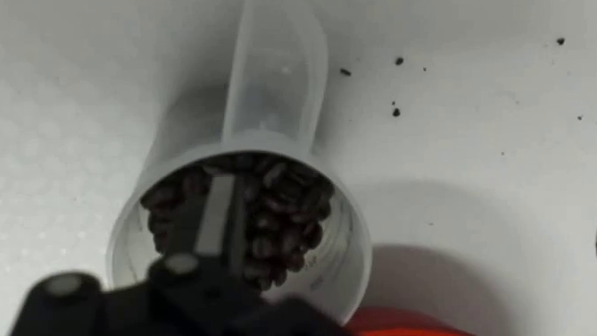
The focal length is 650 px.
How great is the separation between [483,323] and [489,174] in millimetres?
87

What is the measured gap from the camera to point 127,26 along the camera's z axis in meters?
0.26

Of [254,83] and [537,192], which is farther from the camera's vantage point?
[537,192]

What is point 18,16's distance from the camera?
0.817 ft

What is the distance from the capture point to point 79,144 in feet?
0.90

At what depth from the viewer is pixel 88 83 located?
0.26 meters

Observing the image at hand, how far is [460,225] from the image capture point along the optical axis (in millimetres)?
318

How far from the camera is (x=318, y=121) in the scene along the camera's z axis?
28.5 centimetres

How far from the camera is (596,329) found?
0.36 m

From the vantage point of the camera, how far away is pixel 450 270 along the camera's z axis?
329mm

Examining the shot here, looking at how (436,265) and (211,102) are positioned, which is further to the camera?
(436,265)

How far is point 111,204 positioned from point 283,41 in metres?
0.10

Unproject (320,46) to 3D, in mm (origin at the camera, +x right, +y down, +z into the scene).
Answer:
(9, -51, 271)

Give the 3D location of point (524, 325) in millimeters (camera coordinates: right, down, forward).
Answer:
(119, 83, 353)

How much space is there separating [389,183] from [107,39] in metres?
0.14

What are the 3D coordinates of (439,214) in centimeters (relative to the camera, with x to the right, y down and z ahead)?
(6.7, 2.2, 31.4)

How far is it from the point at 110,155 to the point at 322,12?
109mm

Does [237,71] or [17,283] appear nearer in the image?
[237,71]

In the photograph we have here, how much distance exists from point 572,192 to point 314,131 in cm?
13.3

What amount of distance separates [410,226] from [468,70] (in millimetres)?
80

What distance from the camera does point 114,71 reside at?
0.26m
